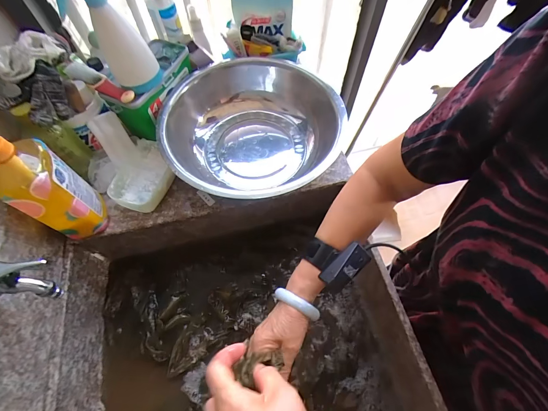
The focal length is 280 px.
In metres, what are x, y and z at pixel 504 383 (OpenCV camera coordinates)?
(0.189, 0.146, 0.226)

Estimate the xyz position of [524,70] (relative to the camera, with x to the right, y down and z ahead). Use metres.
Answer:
(0.177, -0.095, 0.195)

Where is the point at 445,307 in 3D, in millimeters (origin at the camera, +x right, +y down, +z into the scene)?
(193, 114, 311)

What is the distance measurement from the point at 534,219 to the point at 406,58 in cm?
70.9

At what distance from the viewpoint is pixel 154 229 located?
59.3cm

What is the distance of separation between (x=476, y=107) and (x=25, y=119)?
0.61 meters

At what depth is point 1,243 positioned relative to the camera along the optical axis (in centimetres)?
39.7

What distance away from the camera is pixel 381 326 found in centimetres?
55.5

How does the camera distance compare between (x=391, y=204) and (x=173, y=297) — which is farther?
(x=173, y=297)

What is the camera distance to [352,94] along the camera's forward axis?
36.28 inches

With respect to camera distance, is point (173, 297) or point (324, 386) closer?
point (324, 386)

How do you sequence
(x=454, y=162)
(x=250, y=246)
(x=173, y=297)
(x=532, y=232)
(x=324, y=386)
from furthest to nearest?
(x=250, y=246)
(x=173, y=297)
(x=324, y=386)
(x=454, y=162)
(x=532, y=232)

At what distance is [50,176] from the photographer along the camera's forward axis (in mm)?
405

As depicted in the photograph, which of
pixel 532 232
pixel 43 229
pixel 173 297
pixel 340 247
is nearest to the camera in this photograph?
pixel 532 232

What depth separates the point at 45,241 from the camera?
1.559 ft

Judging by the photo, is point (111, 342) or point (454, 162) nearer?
point (454, 162)

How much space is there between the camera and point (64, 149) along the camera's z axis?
495 millimetres

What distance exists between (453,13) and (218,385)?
94.5 centimetres

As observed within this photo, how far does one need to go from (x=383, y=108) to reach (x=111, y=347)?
4.021 ft

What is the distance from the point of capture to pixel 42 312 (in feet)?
1.44

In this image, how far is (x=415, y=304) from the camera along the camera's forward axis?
1.587ft

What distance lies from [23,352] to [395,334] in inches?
22.79

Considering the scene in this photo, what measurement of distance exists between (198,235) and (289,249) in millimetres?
219
